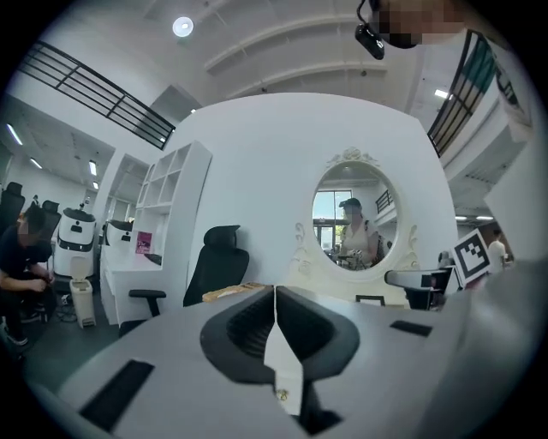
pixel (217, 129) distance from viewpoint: 54.5 in
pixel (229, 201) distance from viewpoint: 37.6 in
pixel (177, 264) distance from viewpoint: 34.8 in
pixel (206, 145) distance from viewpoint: 54.2 in
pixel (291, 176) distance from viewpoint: 31.5 in
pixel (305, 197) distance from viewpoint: 27.9 in
